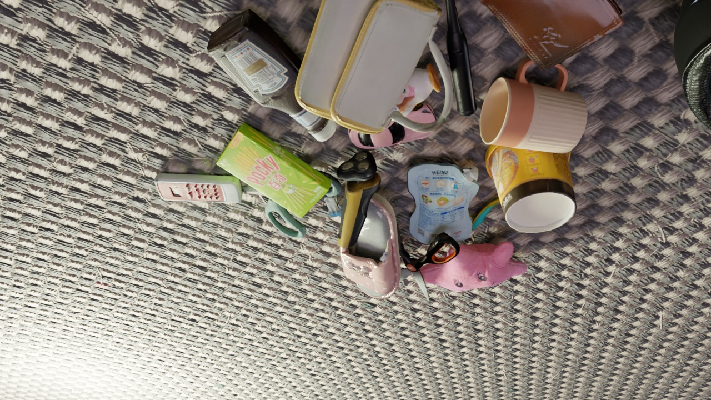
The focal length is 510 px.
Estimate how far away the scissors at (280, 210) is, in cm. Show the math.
Edge pixels: (245, 192), (332, 176)
Real size across the view ≈ 14.5 cm
Size in the image = √((332 - 245)² + (192 - 176)²) = 88 px
Distance from the camera = focal length · real size / size in the image = 510 · 14.5 / 88 = 84.0 cm
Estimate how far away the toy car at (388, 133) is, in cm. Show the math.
Edge pixels: (354, 144), (435, 115)
Real size across the view ≈ 11.9 cm
Size in the image = √((435 - 354)² + (144 - 115)²) = 86 px
Distance from the camera = focal length · real size / size in the image = 510 · 11.9 / 86 = 70.6 cm
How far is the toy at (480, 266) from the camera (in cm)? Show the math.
Edge pixels: (424, 280), (525, 264)
Real size across the view ≈ 18.7 cm
Size in the image = √((525 - 424)² + (280 - 264)²) = 102 px
Distance from the camera = focal length · real size / size in the image = 510 · 18.7 / 102 = 93.5 cm
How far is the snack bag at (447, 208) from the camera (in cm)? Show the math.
Edge pixels: (428, 163), (428, 244)
Real size across the view ≈ 13.1 cm
Size in the image = 244 - 163 = 81 px
Distance from the camera = focal length · real size / size in the image = 510 · 13.1 / 81 = 82.5 cm
